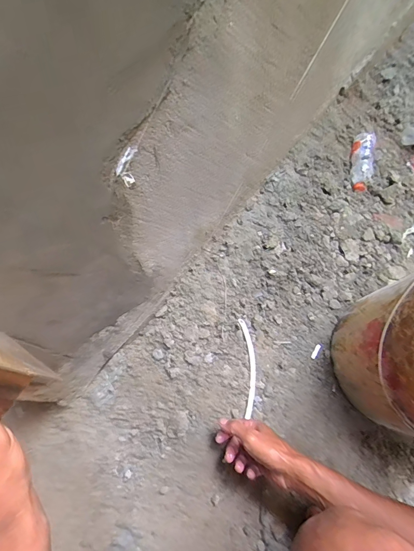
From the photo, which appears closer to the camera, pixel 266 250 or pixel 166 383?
pixel 166 383

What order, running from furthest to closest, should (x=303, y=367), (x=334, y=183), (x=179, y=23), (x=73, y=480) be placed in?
(x=334, y=183) > (x=303, y=367) > (x=73, y=480) > (x=179, y=23)

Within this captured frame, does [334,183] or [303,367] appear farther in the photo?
[334,183]

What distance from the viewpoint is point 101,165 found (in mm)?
322

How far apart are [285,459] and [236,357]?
0.198 metres

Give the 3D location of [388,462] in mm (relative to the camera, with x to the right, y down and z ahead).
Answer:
(331, 341, 612)

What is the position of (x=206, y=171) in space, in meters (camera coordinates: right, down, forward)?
(-0.001, -0.156, 0.504)

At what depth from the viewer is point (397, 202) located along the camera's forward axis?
2.613 ft

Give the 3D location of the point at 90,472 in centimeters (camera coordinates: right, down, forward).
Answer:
(-19.7, 33.1, 56.5)

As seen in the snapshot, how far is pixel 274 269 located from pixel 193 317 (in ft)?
0.635

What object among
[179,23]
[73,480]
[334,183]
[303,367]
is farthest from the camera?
[334,183]

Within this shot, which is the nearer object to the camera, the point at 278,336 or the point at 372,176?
the point at 278,336

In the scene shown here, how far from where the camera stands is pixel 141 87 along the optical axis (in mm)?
307

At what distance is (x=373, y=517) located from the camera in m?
0.424

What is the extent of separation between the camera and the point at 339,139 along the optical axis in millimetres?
807

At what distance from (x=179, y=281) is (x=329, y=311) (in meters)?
0.315

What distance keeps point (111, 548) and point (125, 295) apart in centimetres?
41.0

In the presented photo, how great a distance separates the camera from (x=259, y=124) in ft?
1.815

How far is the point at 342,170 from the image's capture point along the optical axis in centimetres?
79.9

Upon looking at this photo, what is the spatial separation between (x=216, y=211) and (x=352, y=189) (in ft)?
1.188

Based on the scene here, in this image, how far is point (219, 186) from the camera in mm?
573

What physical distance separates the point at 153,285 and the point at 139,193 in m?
0.222

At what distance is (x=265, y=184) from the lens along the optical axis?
0.728 m
